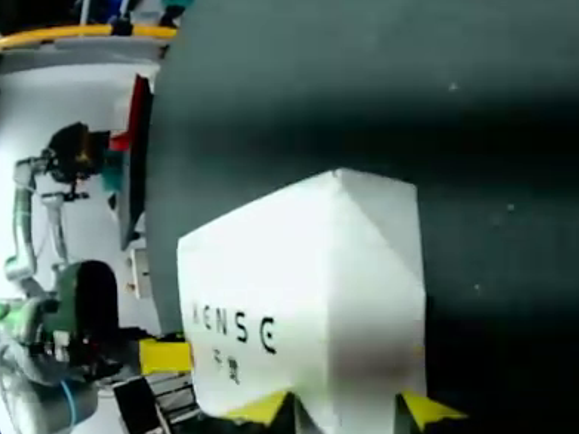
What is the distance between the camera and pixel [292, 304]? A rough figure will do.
11 cm
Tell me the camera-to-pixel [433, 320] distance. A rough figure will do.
11 cm
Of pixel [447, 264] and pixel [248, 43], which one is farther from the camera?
pixel [248, 43]
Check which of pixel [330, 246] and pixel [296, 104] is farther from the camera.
pixel [296, 104]
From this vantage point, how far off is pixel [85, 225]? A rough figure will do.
256 cm
